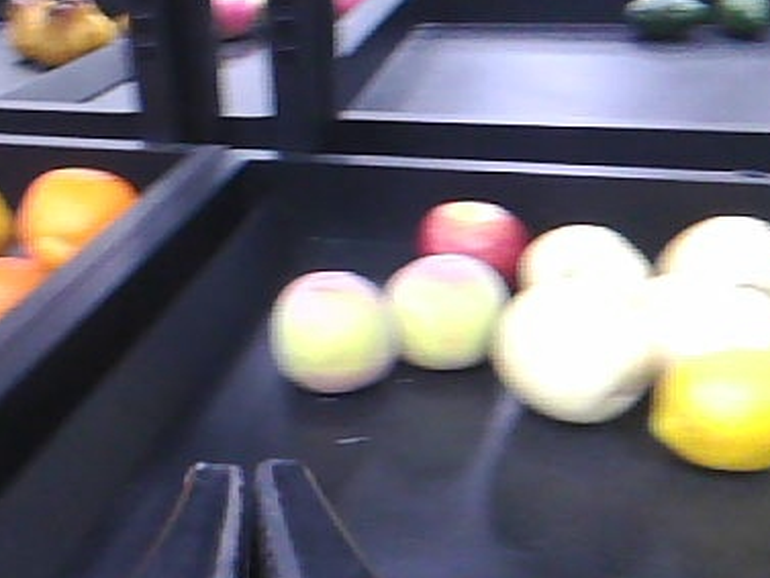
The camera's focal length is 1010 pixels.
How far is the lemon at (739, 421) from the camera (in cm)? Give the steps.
Real size: about 6.5 cm
Edge pixels: (739, 350), (739, 470)
Size in pixels = 470 - 350 = 120 px
Distance = focal length * real size / size in pixels = 1010 * 6.5 / 120 = 54.7 cm
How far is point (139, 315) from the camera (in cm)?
69.0
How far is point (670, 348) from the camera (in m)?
0.596
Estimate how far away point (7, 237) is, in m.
0.855
